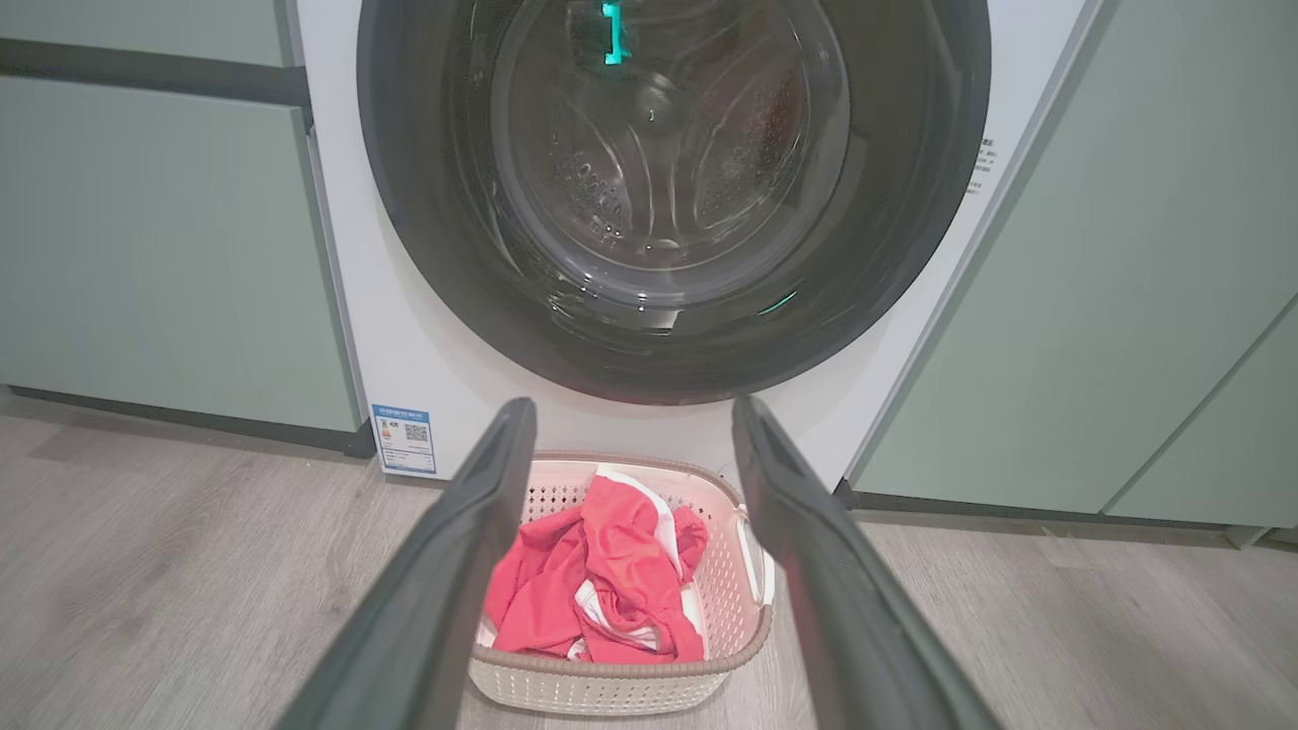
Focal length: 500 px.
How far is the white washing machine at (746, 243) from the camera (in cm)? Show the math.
Physical size ≈ 63.2 cm
Edge pixels: (333, 243), (975, 243)
Size in the image = 975 - 333 = 642 px
Depth = focal length * physical size / size in the image = 500 * 63.2 / 642 = 49.2 cm
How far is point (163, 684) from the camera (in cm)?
45.6
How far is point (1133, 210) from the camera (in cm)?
46.8
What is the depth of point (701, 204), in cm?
48.3
